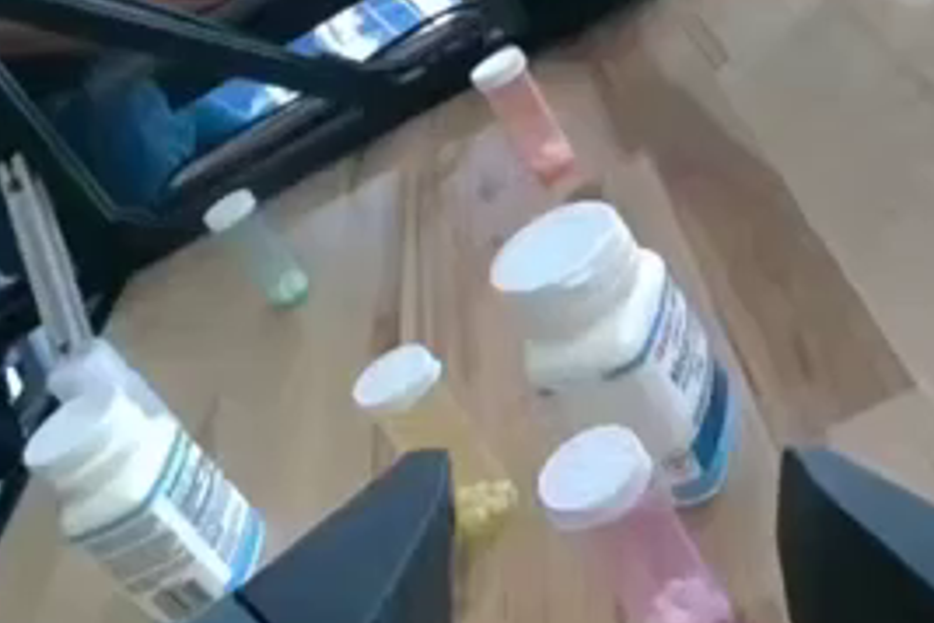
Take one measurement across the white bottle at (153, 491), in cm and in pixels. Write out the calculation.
Physical size ≈ 4.9 cm
Edge pixels: (93, 552), (197, 448)
Size in the image = √((197 - 93)² + (552 - 448)²) = 147 px
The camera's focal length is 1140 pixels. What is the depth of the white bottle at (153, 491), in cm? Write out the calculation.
Depth = focal length × physical size / size in the image = 1140 × 4.9 / 147 = 38.0 cm
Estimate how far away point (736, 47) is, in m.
0.57
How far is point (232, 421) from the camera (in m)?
0.52
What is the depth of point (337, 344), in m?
0.53
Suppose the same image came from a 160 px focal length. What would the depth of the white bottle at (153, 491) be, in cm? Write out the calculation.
Depth = focal length × physical size / size in the image = 160 × 4.9 / 147 = 5.3 cm
